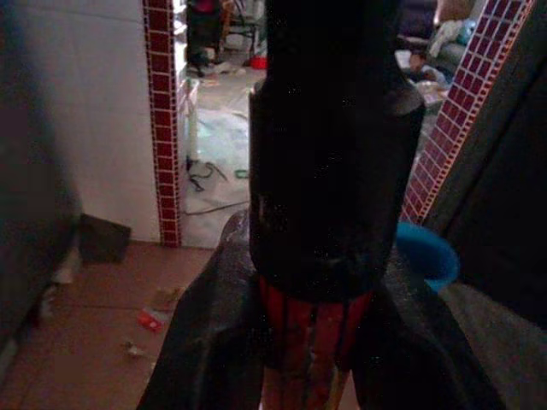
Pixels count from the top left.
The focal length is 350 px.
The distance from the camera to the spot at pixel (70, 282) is 40.4 in.
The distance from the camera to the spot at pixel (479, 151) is 40.2 in.
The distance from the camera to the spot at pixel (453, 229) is 46.9 in.
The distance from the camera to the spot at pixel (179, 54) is 35.1 in.
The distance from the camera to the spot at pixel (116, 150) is 39.0 in.
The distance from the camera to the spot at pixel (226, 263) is 2.6 in.
